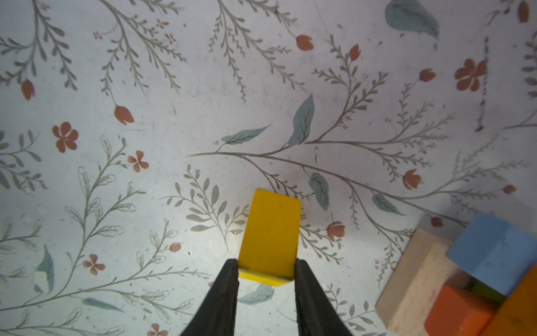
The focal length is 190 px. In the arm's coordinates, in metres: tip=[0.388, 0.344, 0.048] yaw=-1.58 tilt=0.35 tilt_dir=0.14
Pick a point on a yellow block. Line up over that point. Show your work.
Yellow block: pixel (271, 230)
Spot straight below the gripper: (264, 271)
Gap right in the picture: about 0.004 m
Gap up in the picture: about 0.016 m
Picture right, in the arm's axes = (cos(yaw), sin(yaw)) = (cos(-1.58), sin(-1.58)) = (-0.009, -1.000)
Picture up, in the arm's axes = (-sin(yaw), cos(yaw)) = (1.000, -0.009)
Move = gap right * picture right + gap up * picture up = 0.004 * (-0.009, -1.000) + 0.016 * (1.000, -0.009) = (0.016, -0.004) m
Goal = tip + move = (0.388, 0.344) + (0.016, -0.004) = (0.404, 0.340) m
Distance to move = sqrt(0.016^2 + (-0.004)^2) = 0.016 m
Lined up before the move (within 0.02 m)? 0.016 < 0.02, so yes
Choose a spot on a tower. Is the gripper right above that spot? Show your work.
Tower: pixel (471, 271)
Spot straight below the gripper: (264, 271)
Gap right in the picture: about 0.101 m
Gap up in the picture: about 0.001 m
Picture right, in the arm's axes = (cos(yaw), sin(yaw)) = (cos(-1.58), sin(-1.58)) = (-0.009, -1.000)
Picture up, in the arm's axes = (-sin(yaw), cos(yaw)) = (1.000, -0.009)
Move = gap right * picture right + gap up * picture up = 0.101 * (-0.009, -1.000) + 0.001 * (1.000, -0.009) = (0.000, -0.101) m
Goal = tip + move = (0.388, 0.344) + (0.000, -0.101) = (0.388, 0.243) m
Distance to move = sqrt(0.000^2 + (-0.101)^2) = 0.101 m
Lined up (within 0.02 m)? 0.101 >= 0.02, so no
